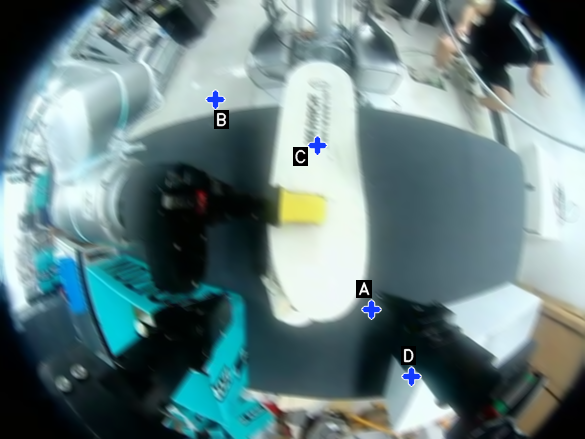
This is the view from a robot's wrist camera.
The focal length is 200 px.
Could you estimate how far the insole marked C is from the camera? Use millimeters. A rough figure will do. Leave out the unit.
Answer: 156
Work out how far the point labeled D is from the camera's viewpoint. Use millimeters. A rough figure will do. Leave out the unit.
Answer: 220
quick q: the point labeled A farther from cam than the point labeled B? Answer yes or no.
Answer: No.
